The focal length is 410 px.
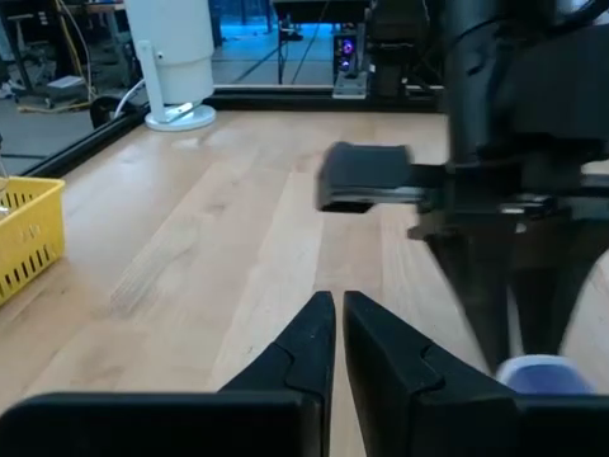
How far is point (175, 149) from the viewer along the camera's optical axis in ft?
1.678

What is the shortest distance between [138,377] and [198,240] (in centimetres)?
13.5

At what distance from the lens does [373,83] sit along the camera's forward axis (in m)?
0.630

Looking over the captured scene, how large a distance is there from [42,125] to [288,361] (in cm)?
388.8

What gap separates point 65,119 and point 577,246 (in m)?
3.899

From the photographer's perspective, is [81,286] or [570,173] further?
[81,286]

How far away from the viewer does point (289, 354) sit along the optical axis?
0.069 meters

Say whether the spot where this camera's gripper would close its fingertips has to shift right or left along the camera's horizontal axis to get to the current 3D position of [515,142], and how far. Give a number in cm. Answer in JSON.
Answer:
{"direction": "right", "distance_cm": 7.6}

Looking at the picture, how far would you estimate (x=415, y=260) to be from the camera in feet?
1.002

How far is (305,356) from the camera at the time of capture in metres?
0.069

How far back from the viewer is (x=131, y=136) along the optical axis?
55.7 centimetres

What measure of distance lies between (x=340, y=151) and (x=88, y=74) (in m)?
4.347

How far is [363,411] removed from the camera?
0.281ft

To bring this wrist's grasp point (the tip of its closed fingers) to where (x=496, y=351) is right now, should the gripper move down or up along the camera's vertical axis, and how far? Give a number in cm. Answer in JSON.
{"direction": "down", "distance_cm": 3.3}

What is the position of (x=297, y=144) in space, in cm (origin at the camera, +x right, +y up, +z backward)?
(-0.9, 10.6, -52.0)

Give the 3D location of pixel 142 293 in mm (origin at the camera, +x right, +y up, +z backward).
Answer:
(-110, -44, -276)

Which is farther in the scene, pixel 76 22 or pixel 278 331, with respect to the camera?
pixel 76 22

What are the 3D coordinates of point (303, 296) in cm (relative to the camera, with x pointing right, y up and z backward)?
(-0.1, -4.5, -27.3)

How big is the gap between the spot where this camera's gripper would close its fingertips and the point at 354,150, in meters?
0.080

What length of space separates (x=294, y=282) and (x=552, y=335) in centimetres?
15.6

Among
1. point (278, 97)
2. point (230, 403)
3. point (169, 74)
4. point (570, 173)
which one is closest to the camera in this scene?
point (230, 403)

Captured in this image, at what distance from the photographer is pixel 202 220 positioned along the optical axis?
36.1 centimetres

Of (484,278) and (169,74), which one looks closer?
(484,278)

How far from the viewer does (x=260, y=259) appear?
308 mm

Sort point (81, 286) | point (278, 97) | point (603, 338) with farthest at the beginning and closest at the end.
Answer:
1. point (278, 97)
2. point (81, 286)
3. point (603, 338)

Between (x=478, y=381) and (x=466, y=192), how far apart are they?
0.118m

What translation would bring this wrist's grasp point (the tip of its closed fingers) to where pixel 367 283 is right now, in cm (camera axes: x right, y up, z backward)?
(3.5, -1.8, -17.3)
